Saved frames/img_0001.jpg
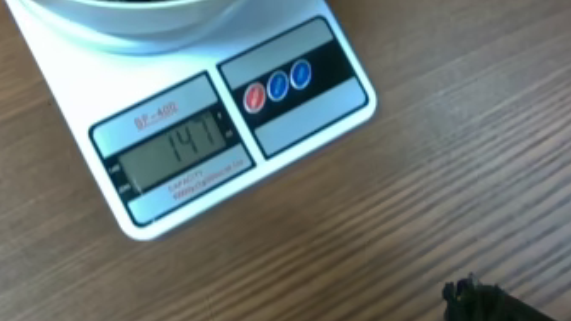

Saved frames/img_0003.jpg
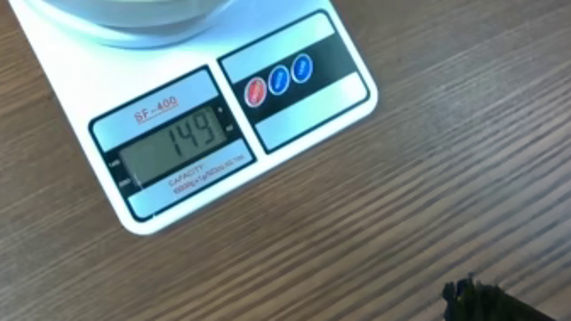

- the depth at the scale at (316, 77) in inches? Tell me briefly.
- Roughly 11.6in from the viewpoint.
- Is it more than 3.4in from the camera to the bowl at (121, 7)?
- Yes
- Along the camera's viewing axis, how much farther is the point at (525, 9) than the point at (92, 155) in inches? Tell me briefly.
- Roughly 4.1in farther from the camera.
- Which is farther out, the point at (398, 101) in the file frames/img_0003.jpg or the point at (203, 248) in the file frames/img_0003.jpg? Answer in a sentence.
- It would be the point at (398, 101) in the file frames/img_0003.jpg.
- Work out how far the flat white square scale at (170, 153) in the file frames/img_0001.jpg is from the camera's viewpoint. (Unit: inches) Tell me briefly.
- Approximately 10.6in.
